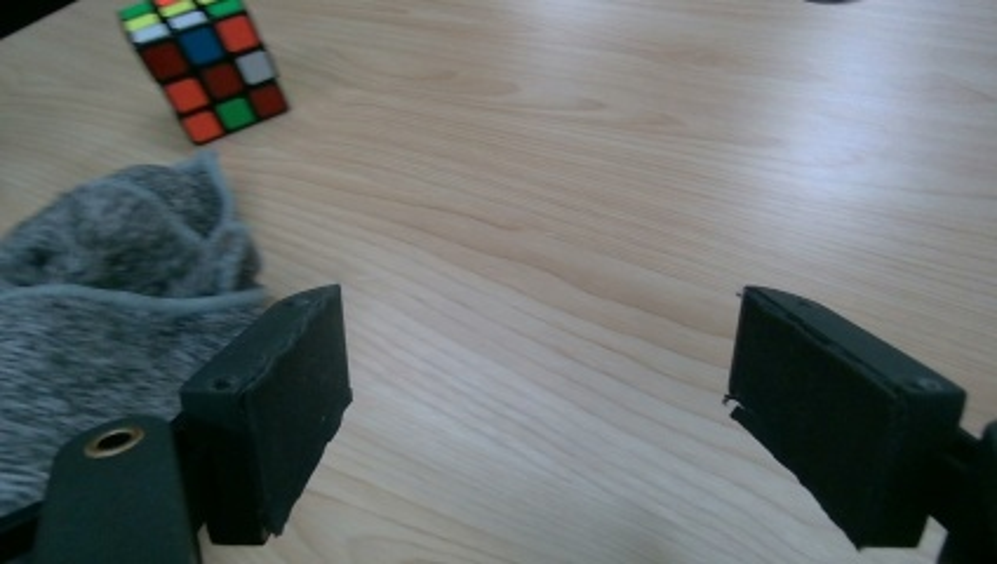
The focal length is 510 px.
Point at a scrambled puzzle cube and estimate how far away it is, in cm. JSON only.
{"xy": [196, 38], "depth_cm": 24.7}
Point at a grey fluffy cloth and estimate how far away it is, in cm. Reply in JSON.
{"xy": [130, 264], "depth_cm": 16.8}
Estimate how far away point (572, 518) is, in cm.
14.7
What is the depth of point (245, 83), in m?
0.272
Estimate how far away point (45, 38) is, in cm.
39.4
